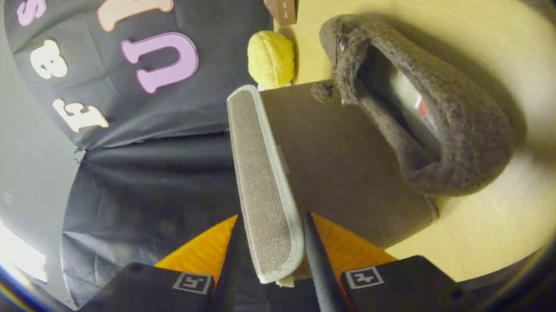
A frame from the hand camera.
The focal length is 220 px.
does the point at <342, 147> sit further than 0.41 m away from the lens
Return a boolean.
false

Which lies at the greater depth: the point at <207, 5> or the point at <125, 60>?
point at <125, 60>

Camera-to-yellow knobbly ball at <271, 59> range (meters)? Leave out the unit.
0.439

What depth would a depth sensor at the camera report for the point at <241, 74> (meters)? Leave out the unit.
0.891

Say the depth of the point at <143, 185>. Report lengths in meters. Leave out the unit.
0.872

Tell me which of the point at <169, 179> and the point at <426, 49> sits nearer to the lens.
point at <426, 49>

